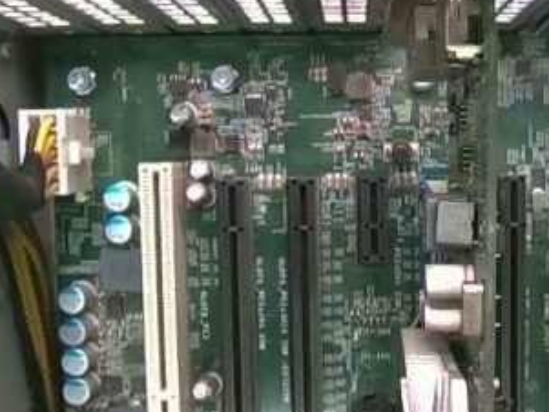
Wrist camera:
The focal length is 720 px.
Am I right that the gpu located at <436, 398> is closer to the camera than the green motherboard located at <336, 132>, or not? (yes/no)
Yes.

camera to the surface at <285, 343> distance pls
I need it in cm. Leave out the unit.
22.0

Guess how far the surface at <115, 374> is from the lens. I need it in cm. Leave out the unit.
22.6

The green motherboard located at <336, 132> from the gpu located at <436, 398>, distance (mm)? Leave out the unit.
109

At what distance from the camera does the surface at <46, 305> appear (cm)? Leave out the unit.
21.7

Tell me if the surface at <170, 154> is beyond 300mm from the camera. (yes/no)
No.

